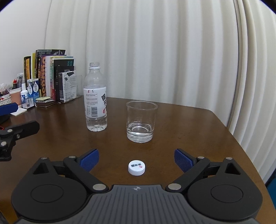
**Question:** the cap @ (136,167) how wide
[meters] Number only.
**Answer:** 0.030

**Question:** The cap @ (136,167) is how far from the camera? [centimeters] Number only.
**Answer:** 20.7

